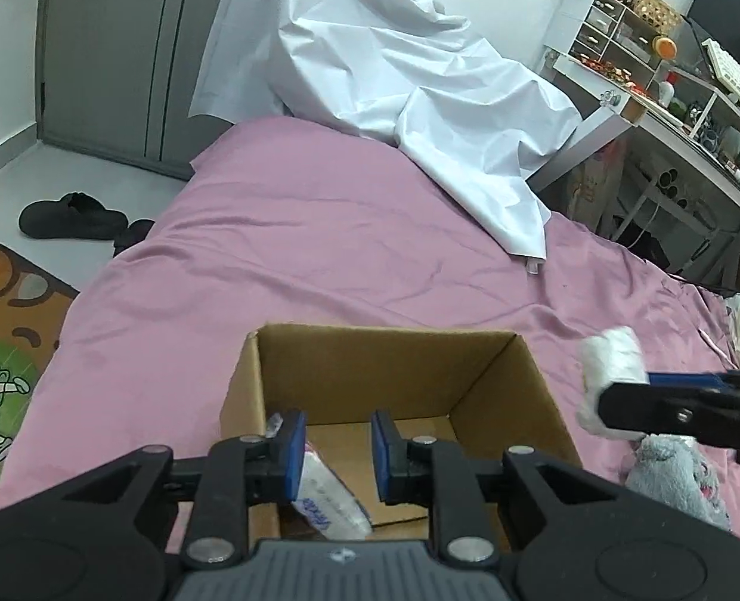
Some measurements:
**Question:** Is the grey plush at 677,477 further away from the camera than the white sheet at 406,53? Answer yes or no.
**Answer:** No

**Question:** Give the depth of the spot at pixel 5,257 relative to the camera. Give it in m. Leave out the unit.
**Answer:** 0.779

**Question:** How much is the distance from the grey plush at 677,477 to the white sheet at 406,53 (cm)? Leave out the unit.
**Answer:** 74.6

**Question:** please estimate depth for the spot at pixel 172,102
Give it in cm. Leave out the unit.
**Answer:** 106.3

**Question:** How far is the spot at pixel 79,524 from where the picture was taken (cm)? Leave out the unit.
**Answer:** 5.3

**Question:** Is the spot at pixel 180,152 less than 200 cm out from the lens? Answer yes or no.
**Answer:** Yes

